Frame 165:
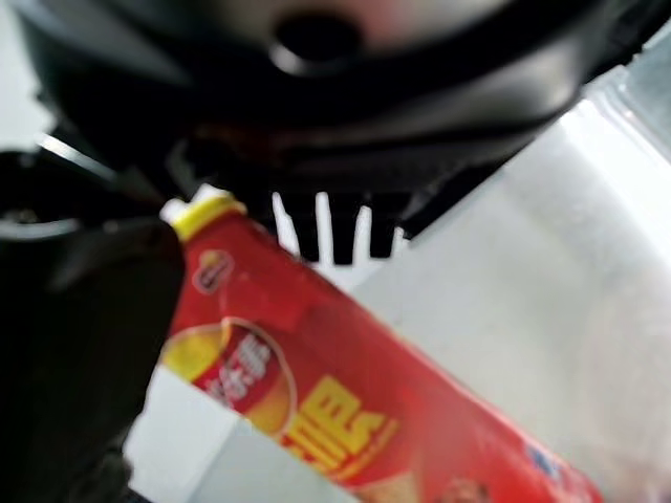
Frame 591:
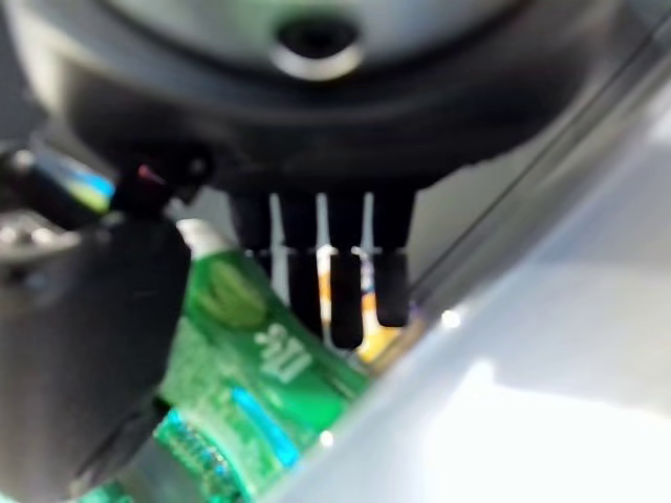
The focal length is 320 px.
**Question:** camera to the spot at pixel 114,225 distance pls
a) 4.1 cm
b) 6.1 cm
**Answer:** b

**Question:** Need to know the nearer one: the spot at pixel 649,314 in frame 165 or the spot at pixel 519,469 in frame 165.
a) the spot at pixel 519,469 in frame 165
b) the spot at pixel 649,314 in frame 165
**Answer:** a

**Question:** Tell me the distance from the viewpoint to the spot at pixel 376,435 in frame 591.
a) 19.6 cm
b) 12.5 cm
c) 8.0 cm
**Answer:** c

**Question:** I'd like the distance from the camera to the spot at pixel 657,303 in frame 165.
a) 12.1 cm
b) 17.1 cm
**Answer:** b

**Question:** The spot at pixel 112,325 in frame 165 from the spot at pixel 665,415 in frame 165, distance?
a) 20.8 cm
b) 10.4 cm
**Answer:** a

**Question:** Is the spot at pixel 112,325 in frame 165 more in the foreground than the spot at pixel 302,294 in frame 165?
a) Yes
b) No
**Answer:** a

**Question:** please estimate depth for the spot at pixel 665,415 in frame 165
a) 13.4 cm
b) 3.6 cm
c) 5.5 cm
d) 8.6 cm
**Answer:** a

